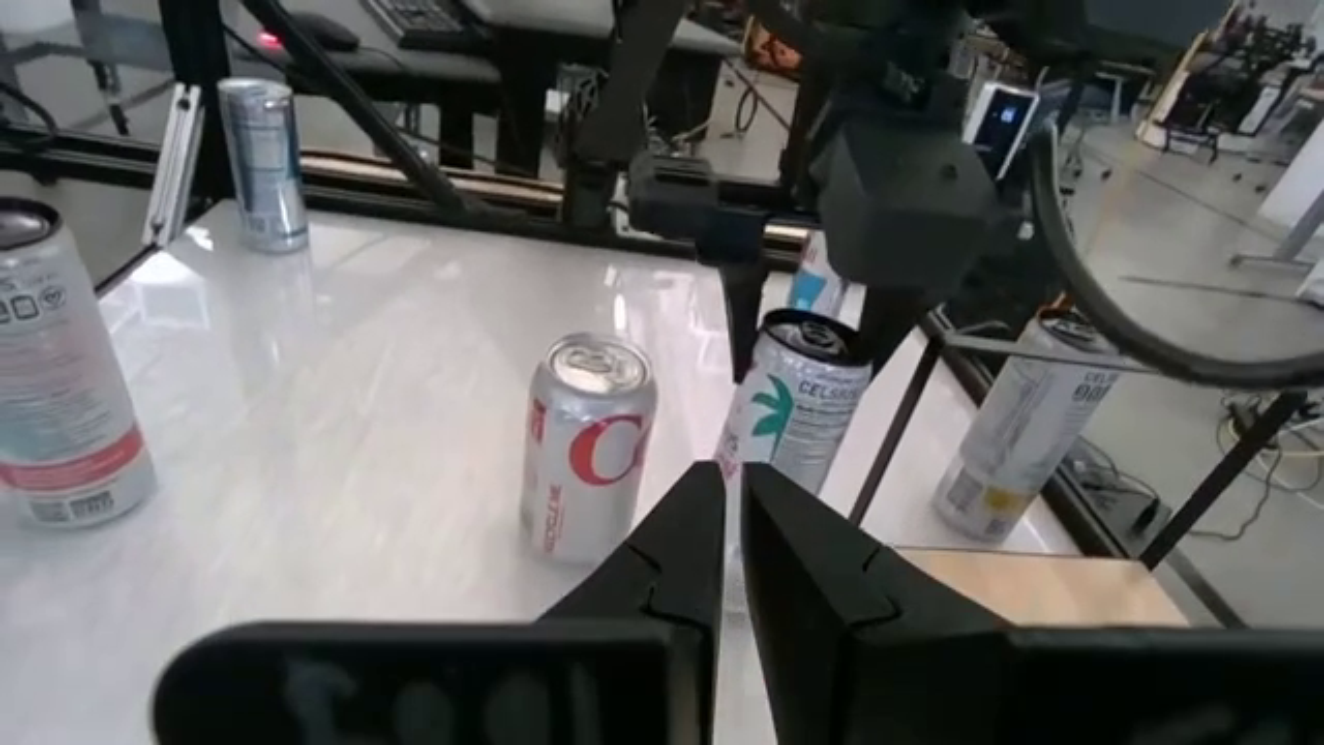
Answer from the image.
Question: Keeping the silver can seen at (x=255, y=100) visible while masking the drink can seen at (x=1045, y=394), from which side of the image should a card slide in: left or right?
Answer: right

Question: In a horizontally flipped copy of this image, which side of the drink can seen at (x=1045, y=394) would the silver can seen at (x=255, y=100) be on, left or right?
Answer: right

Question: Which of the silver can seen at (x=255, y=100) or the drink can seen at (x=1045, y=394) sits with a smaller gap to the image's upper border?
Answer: the silver can

